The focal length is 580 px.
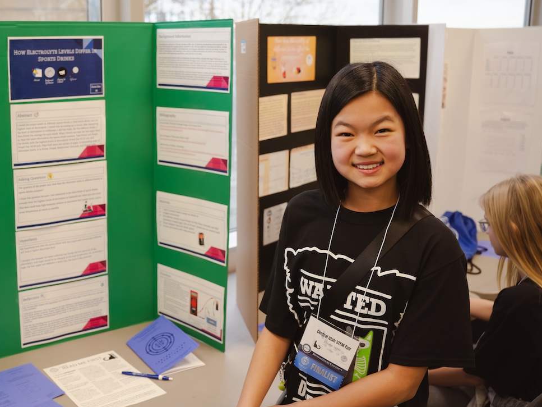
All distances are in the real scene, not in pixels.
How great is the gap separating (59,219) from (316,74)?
1.02 m

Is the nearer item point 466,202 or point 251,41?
point 251,41

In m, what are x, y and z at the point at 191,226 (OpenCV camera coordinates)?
(-0.26, 0.07, 1.87)

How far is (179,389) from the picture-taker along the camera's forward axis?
5.44ft

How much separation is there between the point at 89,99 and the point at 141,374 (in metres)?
0.84

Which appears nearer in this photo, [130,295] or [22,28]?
[22,28]

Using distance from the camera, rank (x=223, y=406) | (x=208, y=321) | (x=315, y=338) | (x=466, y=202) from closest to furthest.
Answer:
(x=315, y=338) < (x=223, y=406) < (x=208, y=321) < (x=466, y=202)

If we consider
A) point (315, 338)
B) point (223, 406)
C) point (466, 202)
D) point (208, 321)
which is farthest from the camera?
point (466, 202)

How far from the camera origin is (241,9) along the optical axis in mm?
2590

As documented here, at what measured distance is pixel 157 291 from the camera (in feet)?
6.69

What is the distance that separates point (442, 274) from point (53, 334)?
129cm

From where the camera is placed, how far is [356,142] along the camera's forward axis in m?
1.18

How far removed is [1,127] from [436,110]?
159cm

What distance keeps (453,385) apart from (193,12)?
1.74 meters

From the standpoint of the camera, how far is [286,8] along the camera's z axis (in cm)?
277

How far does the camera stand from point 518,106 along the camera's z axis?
2766 millimetres

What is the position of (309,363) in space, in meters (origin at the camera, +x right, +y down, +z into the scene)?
(0.09, 0.35, 1.28)

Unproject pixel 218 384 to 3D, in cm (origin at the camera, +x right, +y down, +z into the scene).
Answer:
(-15, 53, 170)

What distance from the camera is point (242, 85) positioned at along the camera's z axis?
1.90 meters

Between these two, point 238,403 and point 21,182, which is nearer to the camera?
point 238,403

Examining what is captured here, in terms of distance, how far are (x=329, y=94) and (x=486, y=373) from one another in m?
0.81

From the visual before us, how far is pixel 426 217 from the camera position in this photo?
1.22 metres

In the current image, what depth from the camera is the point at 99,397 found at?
5.24ft
